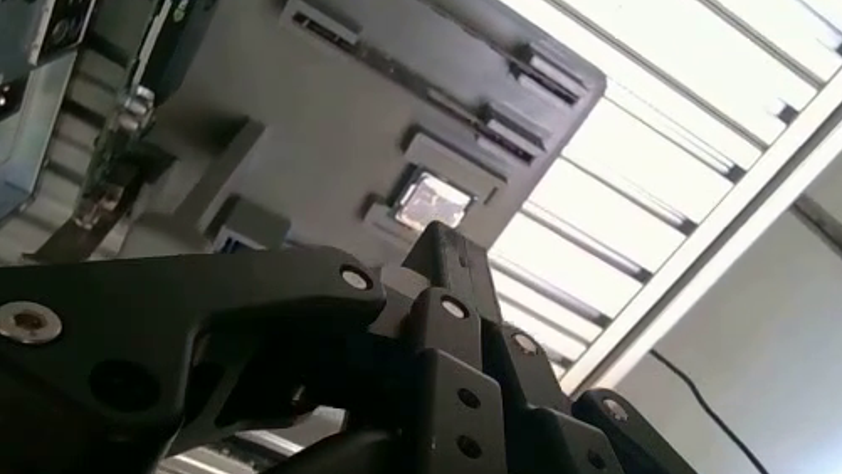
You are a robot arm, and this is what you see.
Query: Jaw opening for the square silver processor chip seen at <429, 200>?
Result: ~3.5 centimetres
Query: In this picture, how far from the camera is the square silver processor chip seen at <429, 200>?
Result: ~36.0 centimetres
